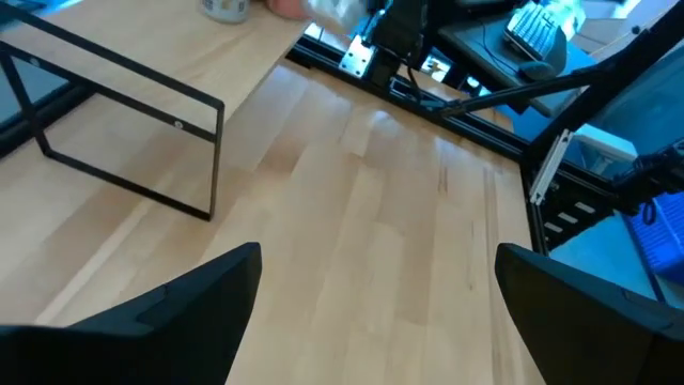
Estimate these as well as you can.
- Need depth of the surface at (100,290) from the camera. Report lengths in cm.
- The depth is 33.4 centimetres.
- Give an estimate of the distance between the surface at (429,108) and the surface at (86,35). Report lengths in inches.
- 22.1 inches
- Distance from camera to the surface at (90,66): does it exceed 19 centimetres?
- yes
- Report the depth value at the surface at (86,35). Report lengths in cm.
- It's 32.5 centimetres away.
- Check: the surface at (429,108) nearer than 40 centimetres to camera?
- no
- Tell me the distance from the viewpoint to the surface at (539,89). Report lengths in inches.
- It's about 24.2 inches away.
